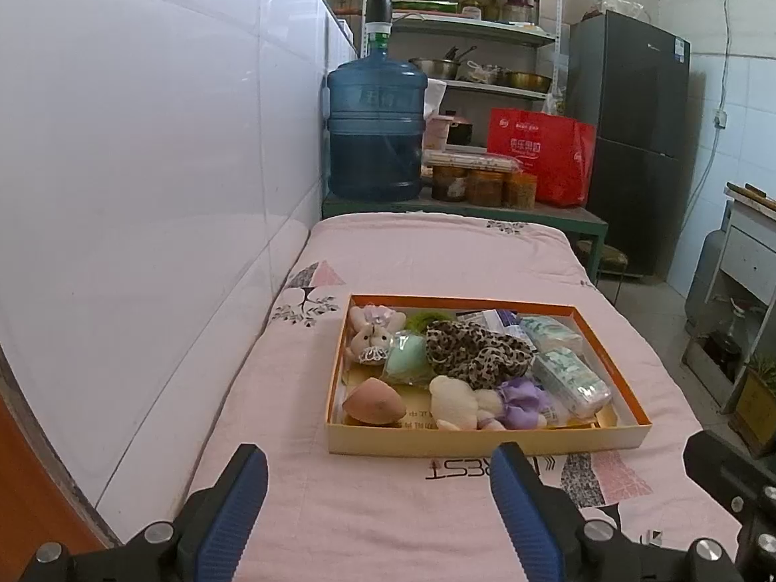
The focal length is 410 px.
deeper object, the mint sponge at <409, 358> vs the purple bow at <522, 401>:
mint sponge
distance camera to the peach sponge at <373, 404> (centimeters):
33.8
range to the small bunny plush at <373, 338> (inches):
16.4
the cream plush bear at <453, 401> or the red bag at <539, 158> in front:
cream plush bear
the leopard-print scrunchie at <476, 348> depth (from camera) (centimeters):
38.0
